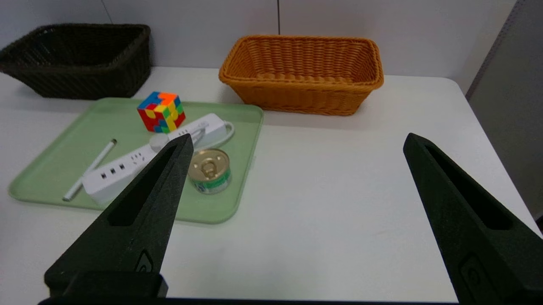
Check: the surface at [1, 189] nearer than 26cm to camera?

no

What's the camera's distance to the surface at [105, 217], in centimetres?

7.5

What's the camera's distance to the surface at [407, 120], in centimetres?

52.4

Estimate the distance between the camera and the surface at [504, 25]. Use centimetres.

55.5

